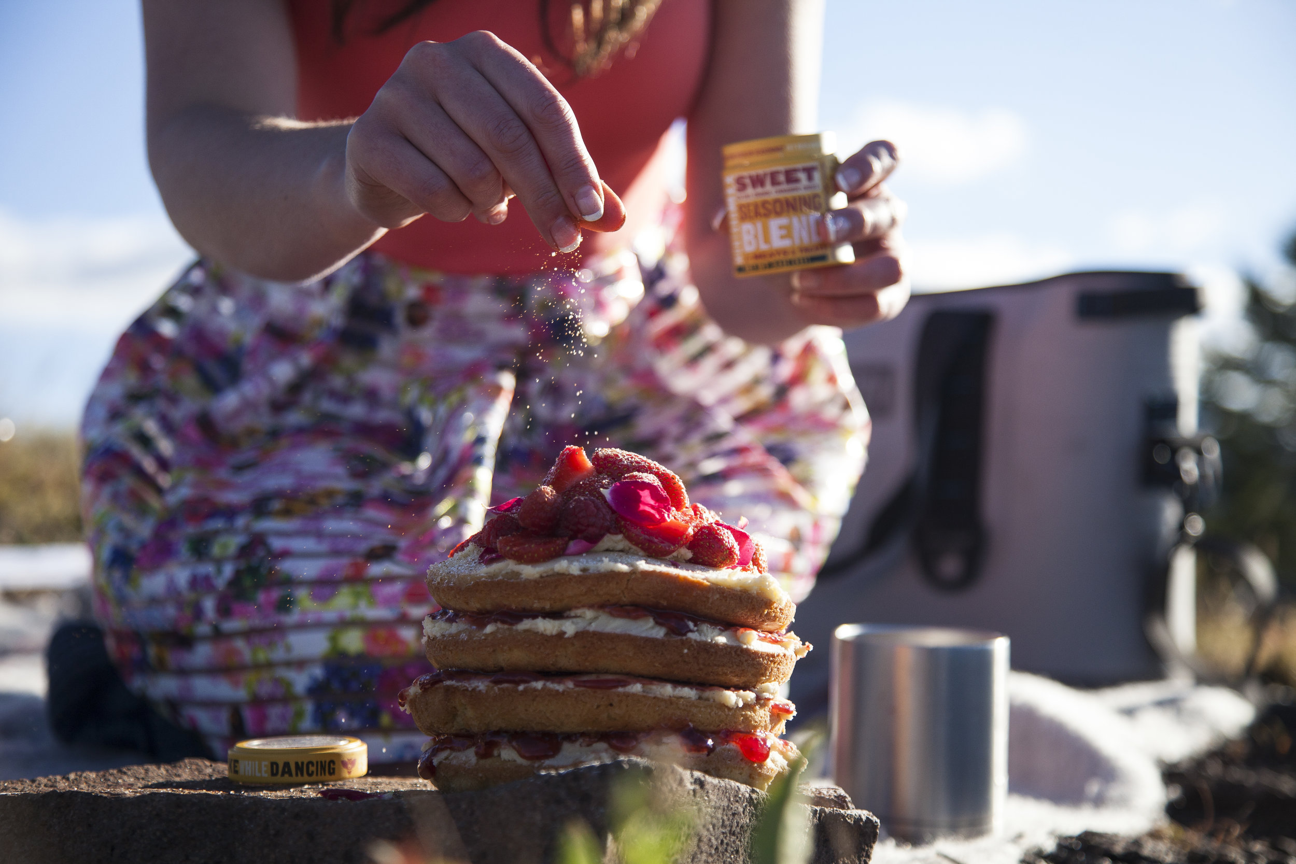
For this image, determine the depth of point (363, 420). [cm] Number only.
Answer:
85.4
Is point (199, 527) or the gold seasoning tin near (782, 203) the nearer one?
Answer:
gold seasoning tin near (782, 203)
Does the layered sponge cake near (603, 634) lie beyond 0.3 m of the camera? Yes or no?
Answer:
Yes.
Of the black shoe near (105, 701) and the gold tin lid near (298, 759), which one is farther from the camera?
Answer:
black shoe
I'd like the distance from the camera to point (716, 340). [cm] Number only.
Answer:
93.1
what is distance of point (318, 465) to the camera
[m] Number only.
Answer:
0.812
